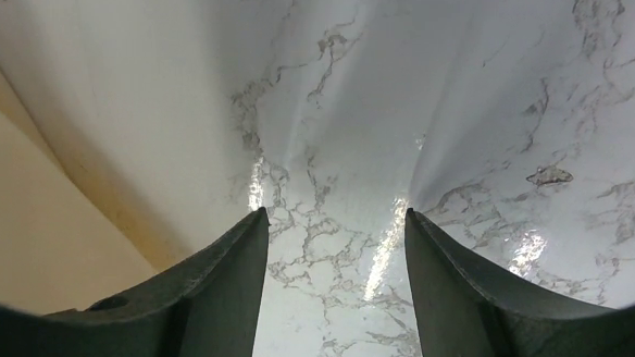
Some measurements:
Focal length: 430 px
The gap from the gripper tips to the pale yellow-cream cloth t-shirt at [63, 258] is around 12.3 centimeters.
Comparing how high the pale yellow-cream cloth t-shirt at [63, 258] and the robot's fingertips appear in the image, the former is lower.
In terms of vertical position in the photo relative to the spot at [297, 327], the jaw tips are further up.
